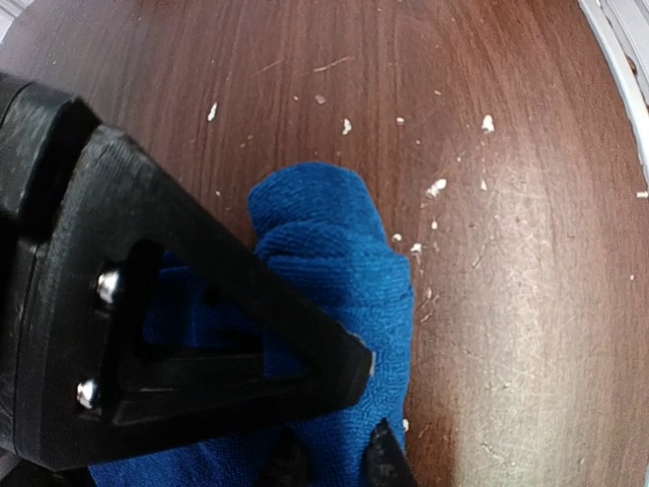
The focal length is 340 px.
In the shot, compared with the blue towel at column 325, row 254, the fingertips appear lower.
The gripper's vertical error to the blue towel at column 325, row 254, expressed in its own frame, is 5 cm up.
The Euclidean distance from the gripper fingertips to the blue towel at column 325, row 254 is 5 cm.
